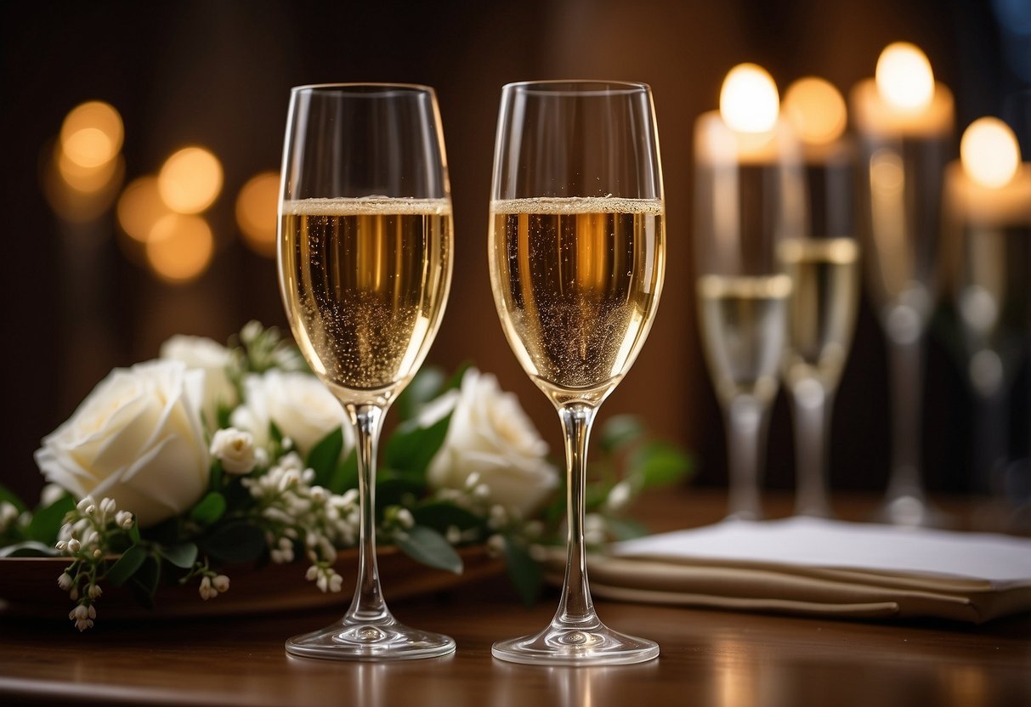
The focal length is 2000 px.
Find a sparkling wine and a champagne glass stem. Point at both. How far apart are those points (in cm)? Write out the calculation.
Sparkling wine: at (576, 286), depth: about 75.2 cm
Champagne glass stem: at (575, 512), depth: about 76.6 cm
Difference across the image: about 8.6 cm
Depth difference = 76.6 - 75.2 = 1.4 cm
Total distance = sqrt(difference across the image^2 + depth difference^2) = sqrt(8.6^2 + 1.4^2) = 8.7 cm
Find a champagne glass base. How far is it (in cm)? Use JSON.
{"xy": [371, 643], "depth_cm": 76.0}
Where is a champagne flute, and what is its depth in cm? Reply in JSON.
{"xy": [579, 291], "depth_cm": 75.2}
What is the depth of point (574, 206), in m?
0.75
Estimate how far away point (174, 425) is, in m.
0.81
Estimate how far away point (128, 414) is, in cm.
80.8
